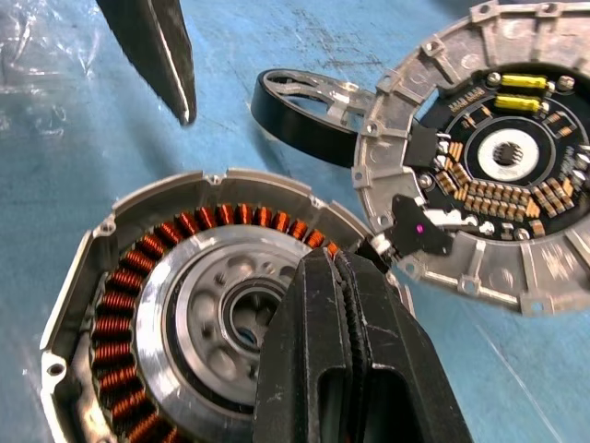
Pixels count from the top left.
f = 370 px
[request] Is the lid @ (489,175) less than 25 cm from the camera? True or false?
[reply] True
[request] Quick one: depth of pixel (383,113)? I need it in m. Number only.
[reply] 0.121
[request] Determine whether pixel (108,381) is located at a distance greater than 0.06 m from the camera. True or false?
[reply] True
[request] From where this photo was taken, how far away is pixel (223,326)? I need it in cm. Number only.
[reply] 9.0
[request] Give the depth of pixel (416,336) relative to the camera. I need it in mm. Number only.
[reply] 67
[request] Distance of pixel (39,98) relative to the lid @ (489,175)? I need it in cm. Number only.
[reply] 17.5
